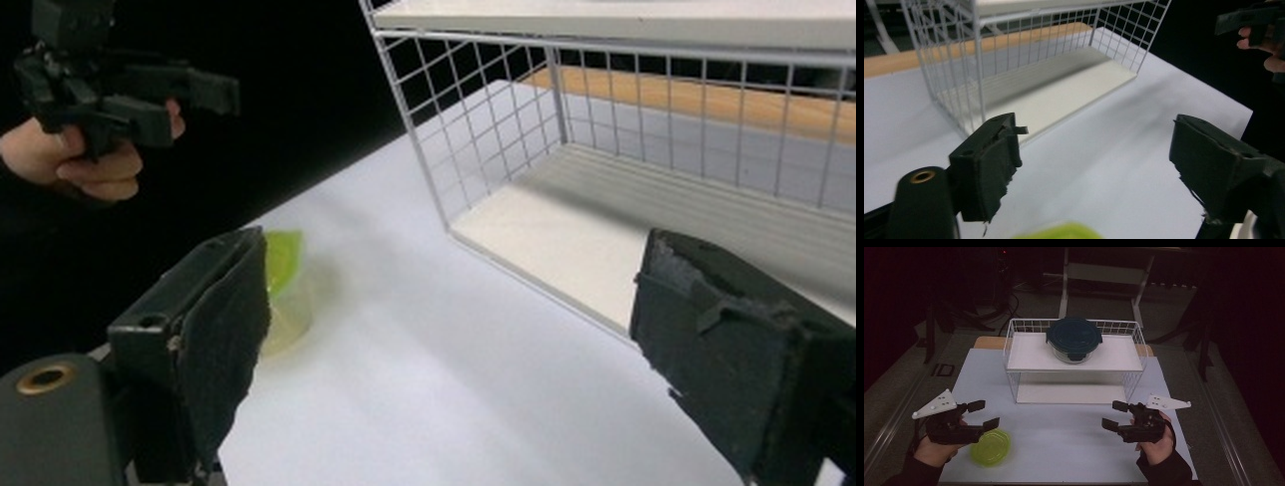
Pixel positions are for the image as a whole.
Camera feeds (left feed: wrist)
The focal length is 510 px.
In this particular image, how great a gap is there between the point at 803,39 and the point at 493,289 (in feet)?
0.859

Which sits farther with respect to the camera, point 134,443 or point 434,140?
point 434,140

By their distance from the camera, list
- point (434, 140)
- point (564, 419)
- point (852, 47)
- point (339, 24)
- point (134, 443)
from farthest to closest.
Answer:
1. point (339, 24)
2. point (434, 140)
3. point (564, 419)
4. point (852, 47)
5. point (134, 443)

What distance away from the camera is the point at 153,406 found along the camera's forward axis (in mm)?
64

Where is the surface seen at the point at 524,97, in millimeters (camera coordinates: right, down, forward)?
(119, -181, 638)

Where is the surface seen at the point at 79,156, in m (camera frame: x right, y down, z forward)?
(-0.246, -0.061, 0.343)

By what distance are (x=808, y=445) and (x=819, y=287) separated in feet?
0.927

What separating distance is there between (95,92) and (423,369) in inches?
11.00

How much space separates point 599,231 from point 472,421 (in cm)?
17.1

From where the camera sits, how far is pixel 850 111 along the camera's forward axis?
1.442 feet

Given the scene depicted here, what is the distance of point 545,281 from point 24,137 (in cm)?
37.7

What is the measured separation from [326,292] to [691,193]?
0.301 metres

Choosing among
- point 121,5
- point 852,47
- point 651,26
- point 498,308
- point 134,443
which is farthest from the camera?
point 121,5

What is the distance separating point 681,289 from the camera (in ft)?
0.275

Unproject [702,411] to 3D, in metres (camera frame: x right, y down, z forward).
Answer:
(0.043, 0.026, 0.082)

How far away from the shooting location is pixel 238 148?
1082 millimetres

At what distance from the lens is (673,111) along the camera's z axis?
1.701ft

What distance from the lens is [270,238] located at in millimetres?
428

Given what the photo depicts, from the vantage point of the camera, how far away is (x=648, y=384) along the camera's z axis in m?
0.296

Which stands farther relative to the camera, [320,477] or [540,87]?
[540,87]

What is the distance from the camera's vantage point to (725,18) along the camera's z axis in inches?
6.58

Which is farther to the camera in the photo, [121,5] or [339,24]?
[339,24]

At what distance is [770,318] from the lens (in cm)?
6.7
